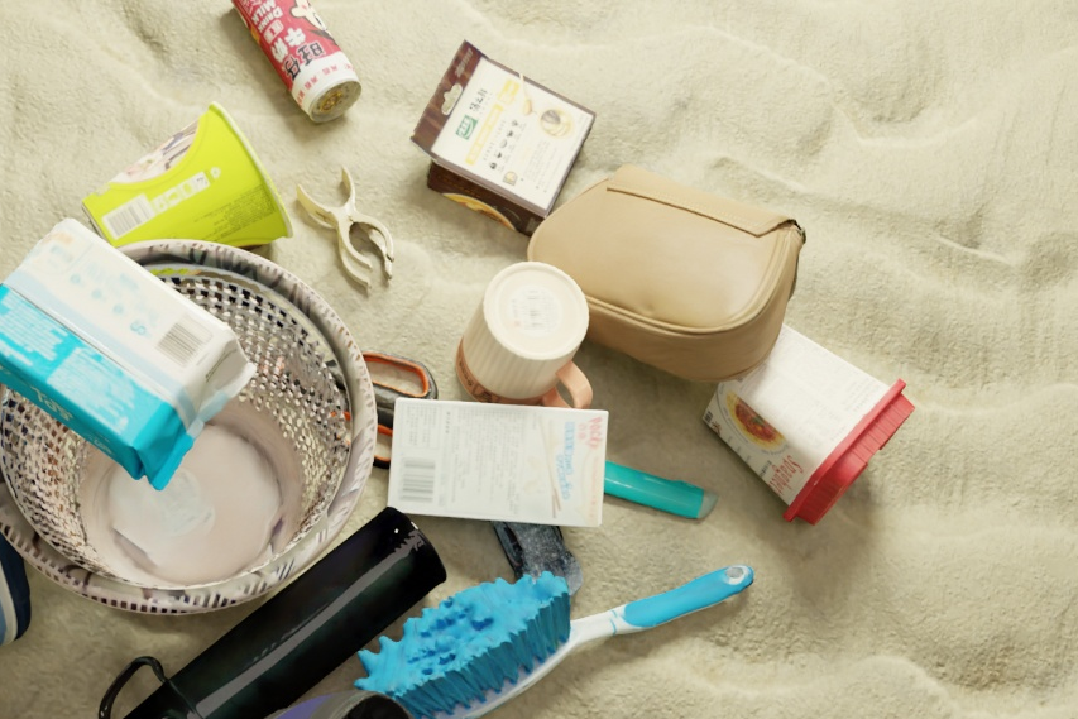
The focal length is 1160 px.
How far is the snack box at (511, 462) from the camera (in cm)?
84.4
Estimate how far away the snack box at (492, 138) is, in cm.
95.0
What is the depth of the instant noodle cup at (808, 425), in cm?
90.4
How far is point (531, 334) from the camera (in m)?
0.830
